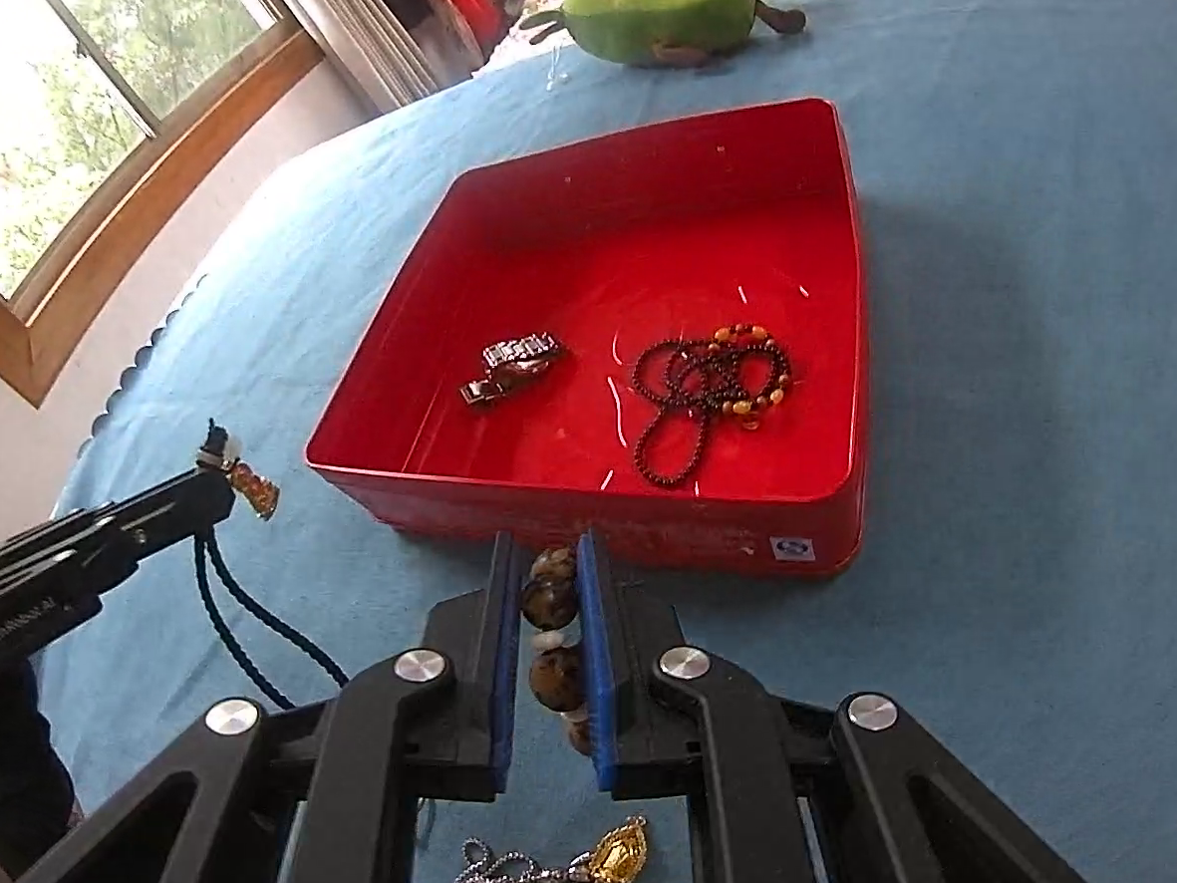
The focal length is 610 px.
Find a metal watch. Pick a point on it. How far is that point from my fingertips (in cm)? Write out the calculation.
Where the fingertips would meet: at (552, 559), depth ≈ 12.9 cm
Metal watch: at (513, 364), depth ≈ 33.5 cm
Forward = object depth − fingertip depth = 33.5 − 12.9 = 20.6 cm
Right of the fingertips ≈ -1.9 cm
Down from the fingertips ≈ -5.1 cm
Distance = √(forward² + right² + down²) = √(20.6² + (-1.9)² + (-5.1)²) = 21.3 cm
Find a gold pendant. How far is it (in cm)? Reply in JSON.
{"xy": [613, 857], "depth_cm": 17.6}
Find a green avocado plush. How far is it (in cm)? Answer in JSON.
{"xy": [663, 5], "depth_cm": 45.0}
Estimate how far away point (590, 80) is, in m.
0.559
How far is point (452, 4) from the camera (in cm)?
200.3
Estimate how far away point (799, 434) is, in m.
0.251
